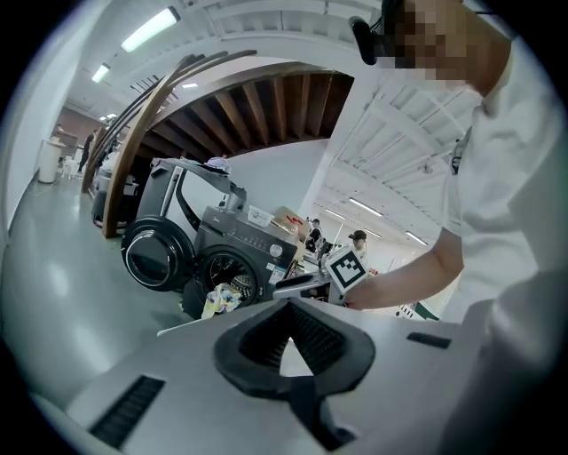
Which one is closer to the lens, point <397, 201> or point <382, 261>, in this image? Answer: point <397, 201>
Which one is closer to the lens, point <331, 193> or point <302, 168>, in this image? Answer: point <302, 168>
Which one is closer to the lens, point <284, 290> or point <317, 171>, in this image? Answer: point <284, 290>
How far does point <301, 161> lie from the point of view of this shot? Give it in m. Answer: 2.05m
